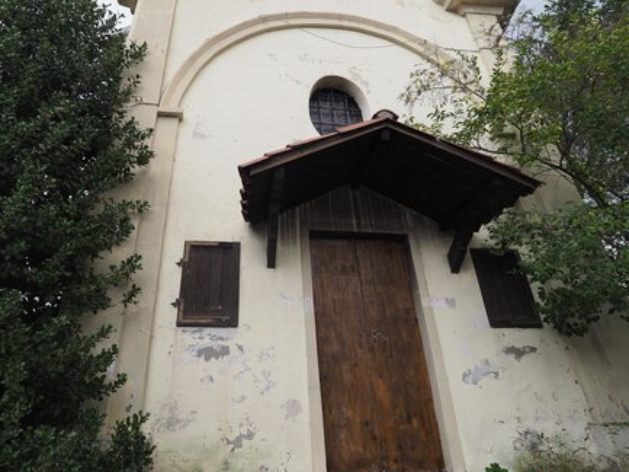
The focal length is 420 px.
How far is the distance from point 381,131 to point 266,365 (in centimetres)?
287

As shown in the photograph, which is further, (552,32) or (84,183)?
(552,32)

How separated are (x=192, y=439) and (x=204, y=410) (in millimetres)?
275

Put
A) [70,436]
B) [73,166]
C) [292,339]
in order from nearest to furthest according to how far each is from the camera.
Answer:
1. [70,436]
2. [73,166]
3. [292,339]

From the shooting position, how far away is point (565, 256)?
4694 millimetres

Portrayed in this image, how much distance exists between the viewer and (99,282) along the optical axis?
398 cm

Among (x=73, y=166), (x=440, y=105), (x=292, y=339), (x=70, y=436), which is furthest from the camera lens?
(x=440, y=105)

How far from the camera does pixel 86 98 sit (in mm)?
4544

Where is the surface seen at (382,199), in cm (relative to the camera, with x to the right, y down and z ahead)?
(91, -52, 596)

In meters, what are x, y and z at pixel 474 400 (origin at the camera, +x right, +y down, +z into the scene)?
(1.77, 1.84, 5.17)

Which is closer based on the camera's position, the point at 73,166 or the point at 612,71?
the point at 73,166

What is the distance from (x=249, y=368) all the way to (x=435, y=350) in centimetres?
224

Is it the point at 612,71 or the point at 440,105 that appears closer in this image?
the point at 612,71

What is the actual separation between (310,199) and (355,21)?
3960mm

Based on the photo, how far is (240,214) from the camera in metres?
5.30

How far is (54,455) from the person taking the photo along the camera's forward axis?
2811mm

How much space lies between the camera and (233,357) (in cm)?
458

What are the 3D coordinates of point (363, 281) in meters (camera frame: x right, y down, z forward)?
(0.60, 0.56, 5.58)

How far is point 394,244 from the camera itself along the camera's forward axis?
19.4 feet

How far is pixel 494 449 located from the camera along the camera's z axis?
4.99 m

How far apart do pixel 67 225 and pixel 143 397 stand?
73.7 inches

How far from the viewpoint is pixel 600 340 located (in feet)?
19.2

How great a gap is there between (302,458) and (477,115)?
471 cm
